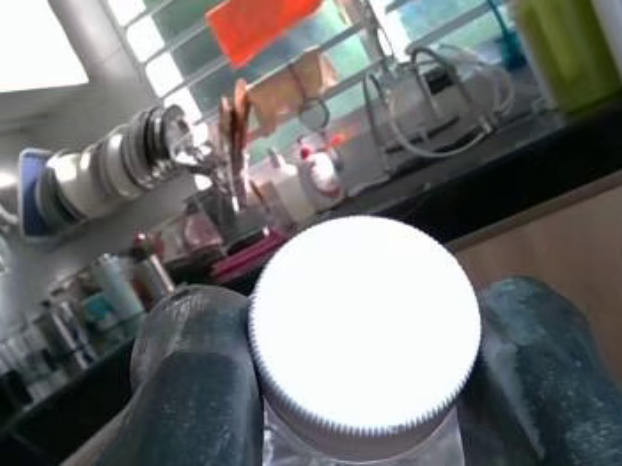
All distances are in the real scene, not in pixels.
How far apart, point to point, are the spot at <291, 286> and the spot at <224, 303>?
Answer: Around 9 mm.
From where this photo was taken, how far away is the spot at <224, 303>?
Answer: About 90 mm from the camera.
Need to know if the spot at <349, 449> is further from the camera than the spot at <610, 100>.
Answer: No
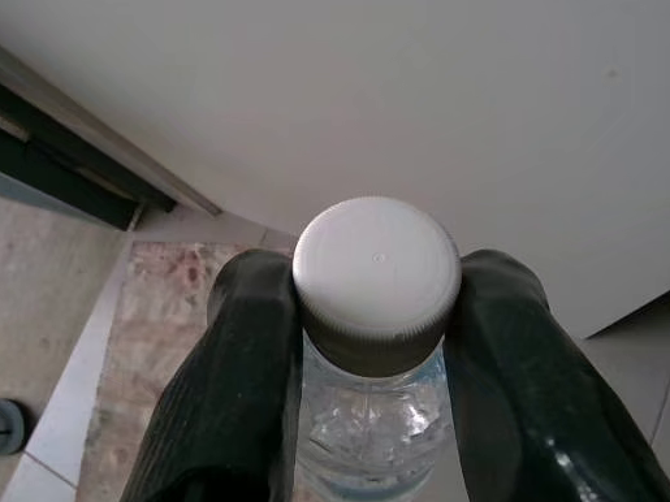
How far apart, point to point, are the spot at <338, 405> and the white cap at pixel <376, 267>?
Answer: Around 38 mm.
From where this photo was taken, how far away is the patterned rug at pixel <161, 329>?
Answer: About 887 mm from the camera.
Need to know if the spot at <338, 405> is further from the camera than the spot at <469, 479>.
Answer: Yes
